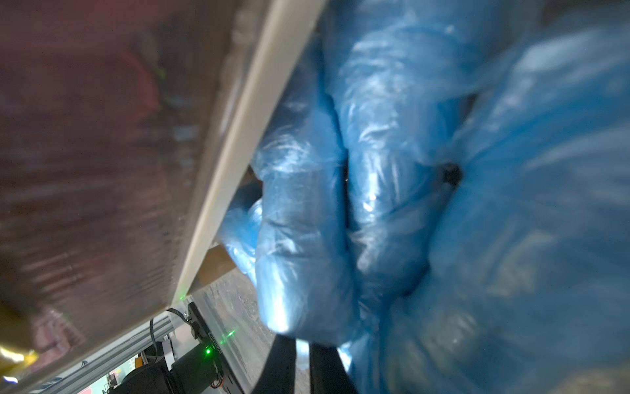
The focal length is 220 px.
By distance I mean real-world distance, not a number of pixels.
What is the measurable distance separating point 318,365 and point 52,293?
76 mm

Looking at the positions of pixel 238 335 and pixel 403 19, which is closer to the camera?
pixel 403 19

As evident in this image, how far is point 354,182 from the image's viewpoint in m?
0.064

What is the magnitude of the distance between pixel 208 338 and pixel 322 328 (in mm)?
420

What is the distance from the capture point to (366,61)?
0.052 meters

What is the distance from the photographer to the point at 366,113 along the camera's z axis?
0.055 m

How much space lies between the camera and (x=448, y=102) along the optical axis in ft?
0.170

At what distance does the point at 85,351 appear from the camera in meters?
0.100

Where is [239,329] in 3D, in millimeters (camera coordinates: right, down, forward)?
(-93, 180, 311)

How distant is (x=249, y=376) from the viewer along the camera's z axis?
325 millimetres

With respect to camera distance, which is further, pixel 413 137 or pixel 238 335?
pixel 238 335

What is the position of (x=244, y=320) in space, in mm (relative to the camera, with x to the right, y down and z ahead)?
(-80, 157, 290)

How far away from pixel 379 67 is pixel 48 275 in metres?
0.093

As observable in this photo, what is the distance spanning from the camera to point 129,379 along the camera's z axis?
1.073 feet

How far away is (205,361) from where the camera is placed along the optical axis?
0.376 metres

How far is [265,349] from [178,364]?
20.9cm

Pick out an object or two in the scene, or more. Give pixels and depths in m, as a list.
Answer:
- blue rolls [392, 153]: 0.055 m
